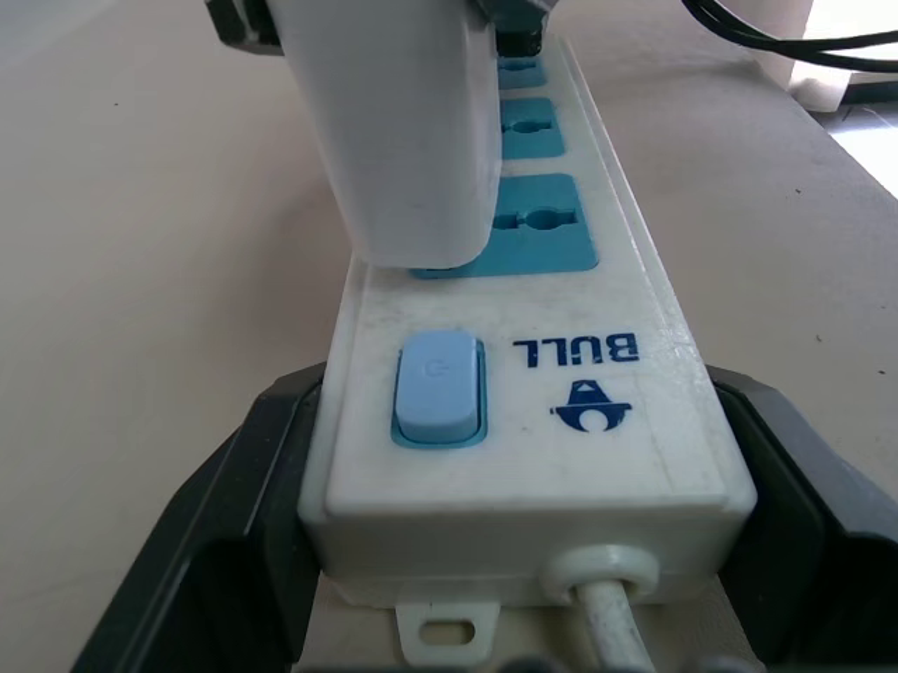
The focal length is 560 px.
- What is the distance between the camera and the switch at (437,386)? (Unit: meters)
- 0.072 meters
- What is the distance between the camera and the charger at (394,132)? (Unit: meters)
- 0.065 meters
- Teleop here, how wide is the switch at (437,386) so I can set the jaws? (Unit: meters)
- 0.011 meters
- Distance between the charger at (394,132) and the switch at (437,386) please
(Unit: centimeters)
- 3.2 centimeters
